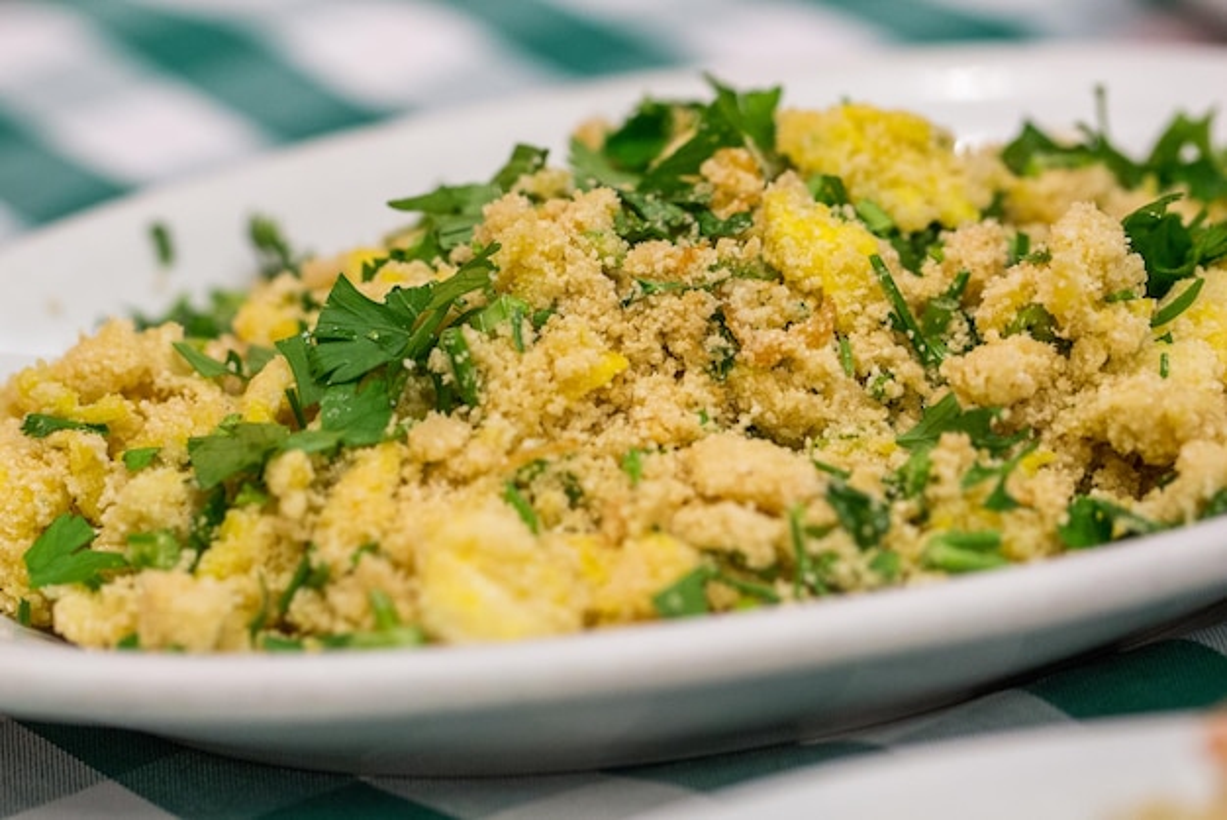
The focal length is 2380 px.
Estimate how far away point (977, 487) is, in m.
0.341
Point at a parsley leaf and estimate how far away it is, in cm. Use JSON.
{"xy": [387, 322], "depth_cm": 37.2}
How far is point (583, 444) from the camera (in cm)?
35.8
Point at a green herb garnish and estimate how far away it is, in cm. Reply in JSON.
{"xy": [69, 556], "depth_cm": 36.1}
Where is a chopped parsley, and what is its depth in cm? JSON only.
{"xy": [908, 320], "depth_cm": 37.7}
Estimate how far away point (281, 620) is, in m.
0.343
